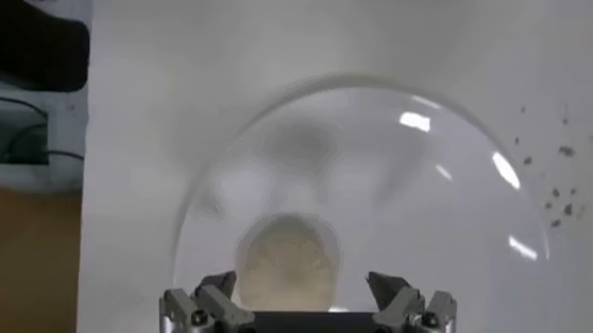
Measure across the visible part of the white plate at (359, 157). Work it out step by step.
Actual size ~ 33.3 cm
Edge pixels: (217, 161), (558, 286)
Size in pixels = sqrt((558 - 217)**2 + (286 - 161)**2) = 363 px
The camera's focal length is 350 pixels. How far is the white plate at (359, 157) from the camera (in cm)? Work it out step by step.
Depth = focal length * actual size / size in pixels = 350 * 33.3 / 363 = 32.1 cm
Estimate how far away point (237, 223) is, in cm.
29.5
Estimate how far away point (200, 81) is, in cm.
30.7
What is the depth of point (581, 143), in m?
0.340
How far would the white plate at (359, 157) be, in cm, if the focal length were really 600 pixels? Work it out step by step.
Depth = focal length * actual size / size in pixels = 600 * 33.3 / 363 = 55.0 cm
